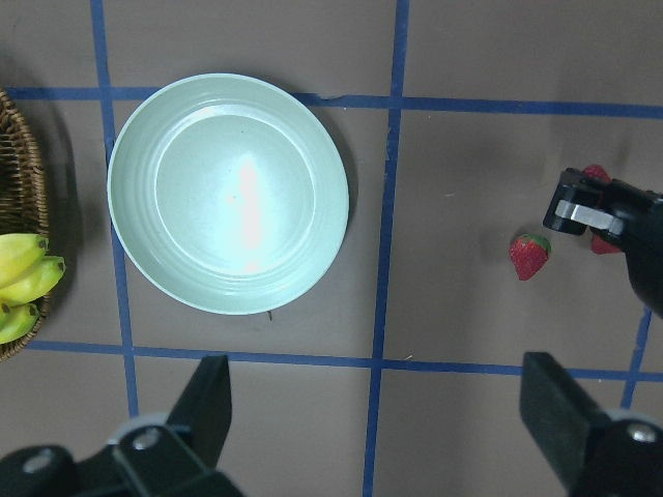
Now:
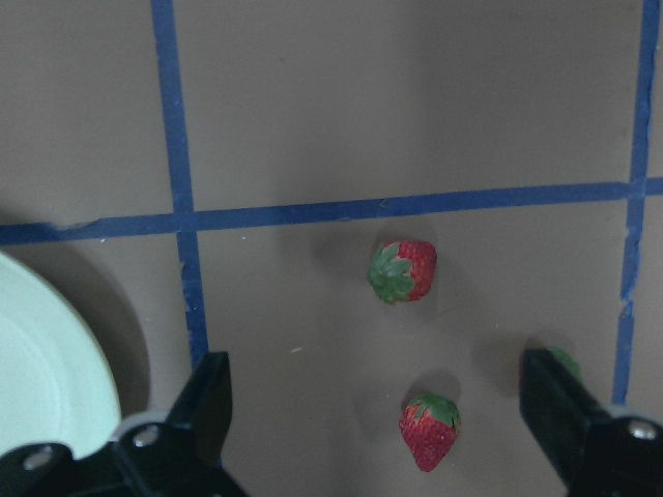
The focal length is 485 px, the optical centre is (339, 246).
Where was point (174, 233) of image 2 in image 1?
[387, 109]
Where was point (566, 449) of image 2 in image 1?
on the gripper
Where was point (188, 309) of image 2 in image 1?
[387, 158]
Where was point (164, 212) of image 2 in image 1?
[384, 95]
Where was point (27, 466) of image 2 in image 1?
on the gripper
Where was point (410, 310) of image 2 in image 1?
[526, 178]
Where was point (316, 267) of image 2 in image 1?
[471, 142]
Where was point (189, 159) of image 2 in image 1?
[405, 63]
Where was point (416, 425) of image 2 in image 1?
[523, 247]
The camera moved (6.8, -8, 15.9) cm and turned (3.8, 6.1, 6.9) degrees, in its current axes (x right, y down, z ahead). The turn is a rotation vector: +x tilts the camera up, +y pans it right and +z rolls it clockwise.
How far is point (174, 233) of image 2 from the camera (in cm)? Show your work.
Same point in image 1: (387, 109)
Lens distortion: small
Without the rotation = (387, 109) rotated by (-3.8, -6.1, -6.9) degrees = (320, 142)
Disparity in x = 320 - 174 = 146 px
Pixels from centre = 320 - 339 = -19 px
Depth = (focal length * move right - pixels from centre * move ahead) / disparity = (485 * 6.8 - (-19) * 15.9) / 146 = (3298 - (-302.1)) / 146 = 3600.1 / 146 = 24.7 cm
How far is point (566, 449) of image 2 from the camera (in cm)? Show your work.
Same point in image 1: it moves with the camera, so can't triangulate
Depth: about 11.5 cm
